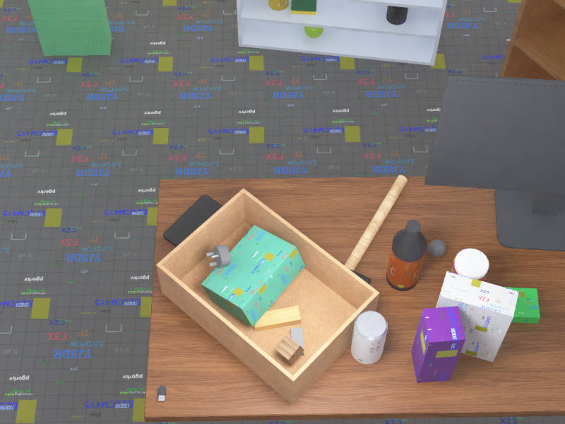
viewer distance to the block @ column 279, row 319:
2.0 metres
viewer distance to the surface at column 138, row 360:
2.8 metres
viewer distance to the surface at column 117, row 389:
2.8 metres
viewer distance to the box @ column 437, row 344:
1.8 metres
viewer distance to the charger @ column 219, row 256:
1.9 metres
